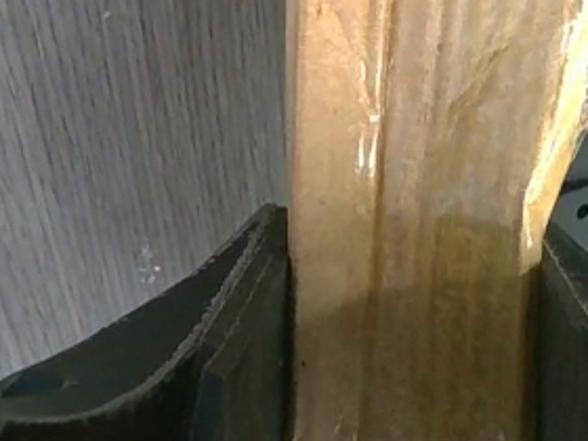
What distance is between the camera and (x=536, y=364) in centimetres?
11.8

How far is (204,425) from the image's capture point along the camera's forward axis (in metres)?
0.081

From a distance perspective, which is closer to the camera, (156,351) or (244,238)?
(156,351)

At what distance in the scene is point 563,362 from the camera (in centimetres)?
10.0

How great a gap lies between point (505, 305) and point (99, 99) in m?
0.129

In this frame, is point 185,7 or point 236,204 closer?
point 185,7

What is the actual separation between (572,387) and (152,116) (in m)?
0.148

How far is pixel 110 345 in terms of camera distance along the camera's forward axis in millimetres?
90

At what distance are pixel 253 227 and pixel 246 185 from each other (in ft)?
0.360

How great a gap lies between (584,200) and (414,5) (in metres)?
0.201

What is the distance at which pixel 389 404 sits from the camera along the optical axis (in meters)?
0.124

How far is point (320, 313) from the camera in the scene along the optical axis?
121 millimetres

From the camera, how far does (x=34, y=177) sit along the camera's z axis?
0.213m

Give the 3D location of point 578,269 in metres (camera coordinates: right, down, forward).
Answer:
(0.038, 0.007, 0.108)

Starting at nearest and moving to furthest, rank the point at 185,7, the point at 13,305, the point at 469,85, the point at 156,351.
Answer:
the point at 156,351 → the point at 469,85 → the point at 185,7 → the point at 13,305

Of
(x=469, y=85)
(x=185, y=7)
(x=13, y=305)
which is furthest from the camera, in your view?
(x=13, y=305)

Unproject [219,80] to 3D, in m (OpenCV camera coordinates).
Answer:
(-0.019, -0.037, 0.220)

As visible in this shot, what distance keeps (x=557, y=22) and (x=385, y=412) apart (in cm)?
6.2

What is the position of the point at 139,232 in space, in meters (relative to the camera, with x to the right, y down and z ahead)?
(-0.040, 0.003, 0.232)

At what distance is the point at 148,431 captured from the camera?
0.232 feet

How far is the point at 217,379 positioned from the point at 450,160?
0.151ft

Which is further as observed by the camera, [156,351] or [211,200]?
[211,200]

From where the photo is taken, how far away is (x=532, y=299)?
0.378ft
